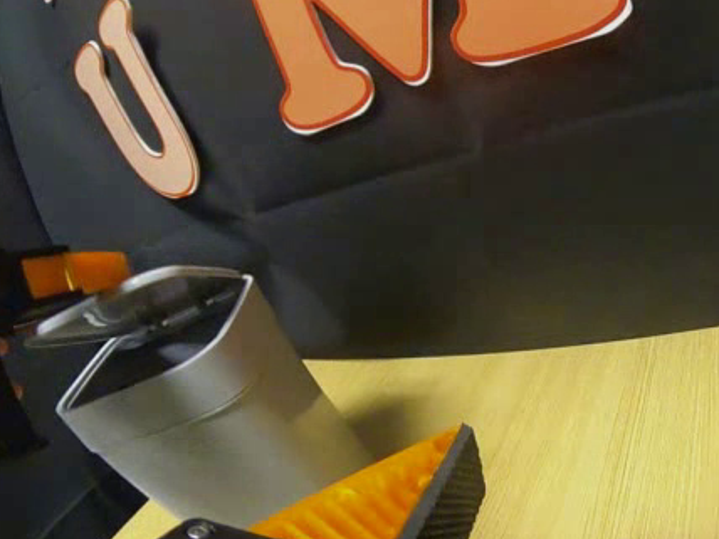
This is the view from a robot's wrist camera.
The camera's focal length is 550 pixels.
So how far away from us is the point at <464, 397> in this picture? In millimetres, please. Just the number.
649

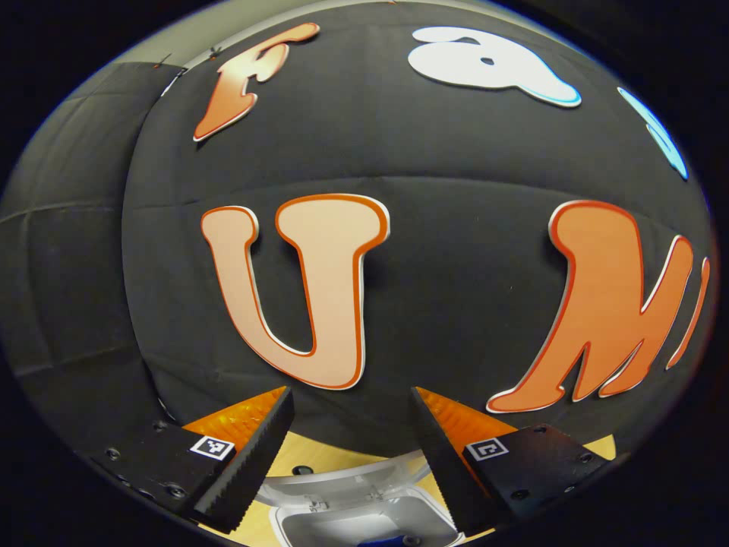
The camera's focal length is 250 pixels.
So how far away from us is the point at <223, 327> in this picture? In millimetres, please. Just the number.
384

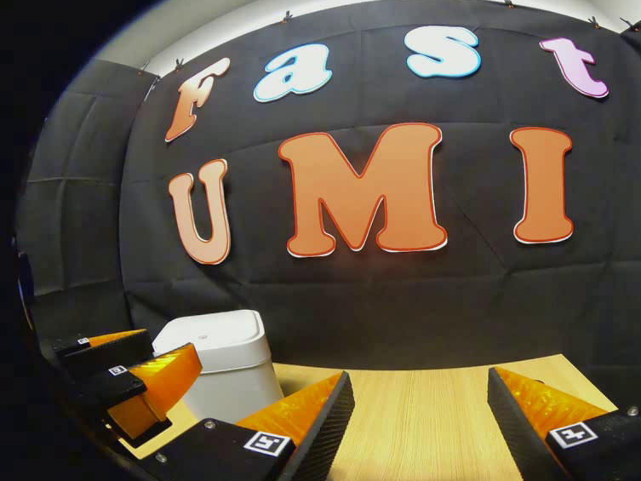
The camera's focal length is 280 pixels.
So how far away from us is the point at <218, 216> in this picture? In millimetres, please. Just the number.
769

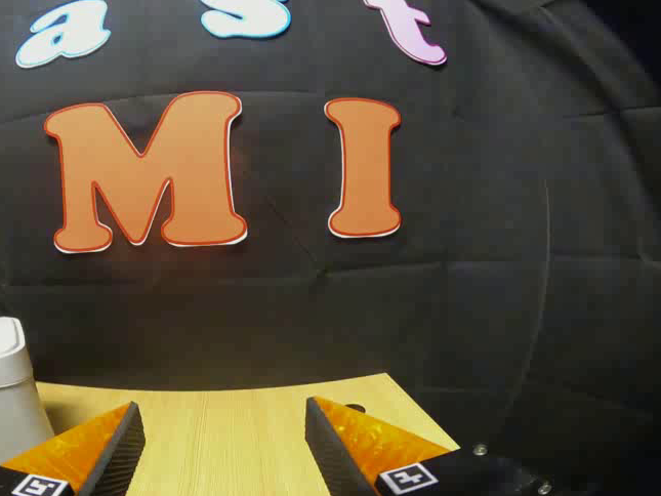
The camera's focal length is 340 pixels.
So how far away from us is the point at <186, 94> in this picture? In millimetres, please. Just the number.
496

